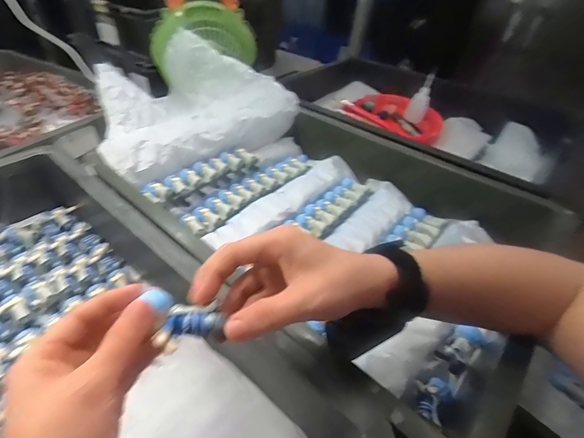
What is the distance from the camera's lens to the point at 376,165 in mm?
636

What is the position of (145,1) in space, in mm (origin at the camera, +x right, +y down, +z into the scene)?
(-381, -564, 817)

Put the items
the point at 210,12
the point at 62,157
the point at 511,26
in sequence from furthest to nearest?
the point at 511,26 → the point at 210,12 → the point at 62,157

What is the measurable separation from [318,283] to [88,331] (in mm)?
146

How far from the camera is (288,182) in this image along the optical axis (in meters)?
0.592

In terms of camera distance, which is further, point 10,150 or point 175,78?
point 175,78

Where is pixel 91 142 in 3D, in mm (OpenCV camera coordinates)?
(-435, -167, 669)

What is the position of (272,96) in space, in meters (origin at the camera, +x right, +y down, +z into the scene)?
(-0.040, -0.239, 0.637)

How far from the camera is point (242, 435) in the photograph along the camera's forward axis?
0.327 meters

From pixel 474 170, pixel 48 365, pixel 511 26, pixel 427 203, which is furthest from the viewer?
pixel 511 26

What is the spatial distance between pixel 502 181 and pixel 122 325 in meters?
0.552

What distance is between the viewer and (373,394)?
0.262 metres

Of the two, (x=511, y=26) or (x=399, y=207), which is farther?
(x=511, y=26)

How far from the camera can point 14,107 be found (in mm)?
782

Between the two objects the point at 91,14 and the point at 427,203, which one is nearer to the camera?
the point at 427,203

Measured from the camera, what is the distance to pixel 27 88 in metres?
0.867

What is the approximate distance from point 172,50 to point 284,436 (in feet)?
2.654

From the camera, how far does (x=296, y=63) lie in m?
1.216

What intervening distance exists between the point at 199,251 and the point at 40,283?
240 mm

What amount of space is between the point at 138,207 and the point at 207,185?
0.152 m

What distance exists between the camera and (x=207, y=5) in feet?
2.505

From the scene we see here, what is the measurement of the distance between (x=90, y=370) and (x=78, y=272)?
0.324 m

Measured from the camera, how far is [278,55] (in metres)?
1.207
